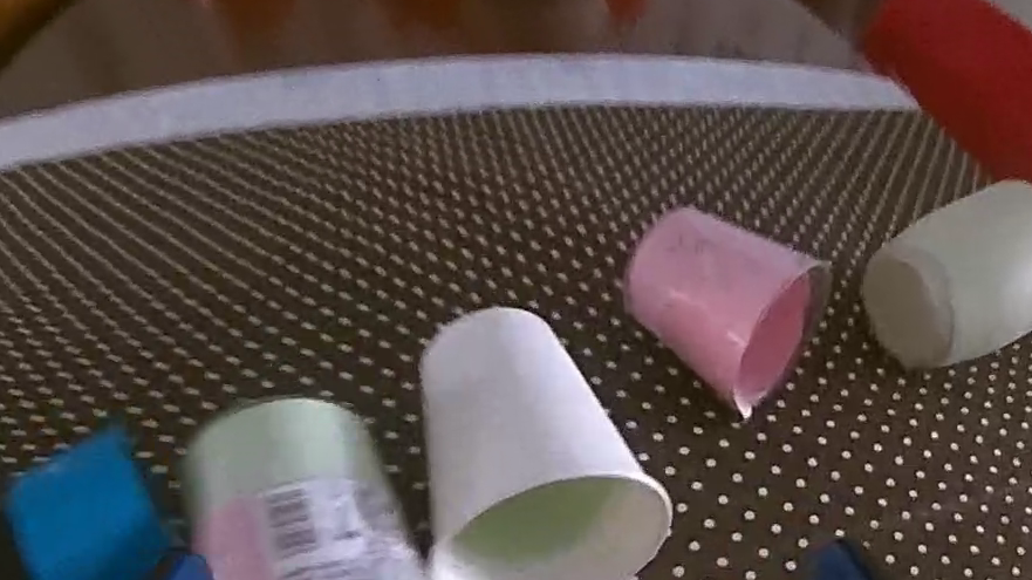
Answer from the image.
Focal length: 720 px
- If I exchange the positions of the beige cup located at (x=970, y=282) and the white cup located at (x=531, y=464), which way does the white cup located at (x=531, y=464) travel in this photo, right or left?
- Right
- If something is placed just right of the pink cup located at (x=724, y=306) in the picture, is it on the side of the pink cup located at (x=724, y=306) that faces the beige cup located at (x=970, y=282)?
- Yes
- Held up as a printed transparency and seen from its reverse side, which side of the white cup located at (x=531, y=464) would the pink cup located at (x=724, y=306) be on, left or right?
- Left
- Calling sorted(objects, key=lambda o: o.y) on pixel coordinates with y pointing down, which is first, the beige cup located at (x=970, y=282) or the white cup located at (x=531, y=464)?
- The beige cup
- Sorting the beige cup located at (x=970, y=282) and the white cup located at (x=531, y=464) by pixel row counted from the top, smallest first, which ends up first in the list: the white cup located at (x=531, y=464) or the beige cup located at (x=970, y=282)?
- The beige cup
